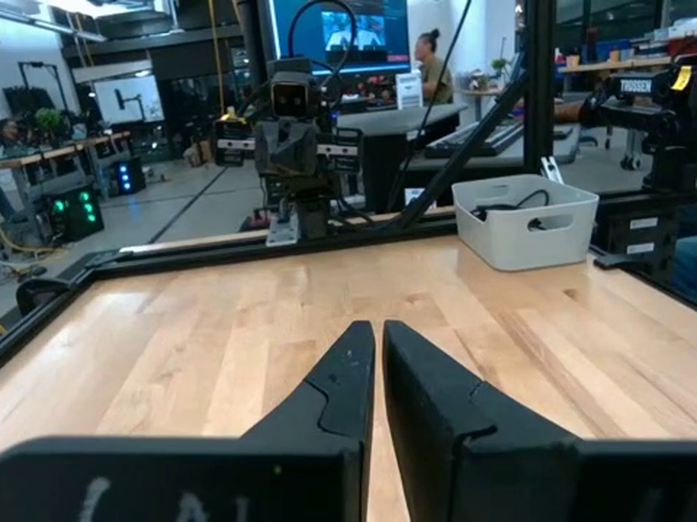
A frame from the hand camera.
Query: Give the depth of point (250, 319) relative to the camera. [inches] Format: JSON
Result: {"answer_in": 21.7}
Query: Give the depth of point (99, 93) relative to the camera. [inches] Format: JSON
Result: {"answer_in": 193.3}
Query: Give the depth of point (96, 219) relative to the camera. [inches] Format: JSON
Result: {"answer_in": 170.4}
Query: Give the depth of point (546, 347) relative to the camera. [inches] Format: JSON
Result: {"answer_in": 17.0}
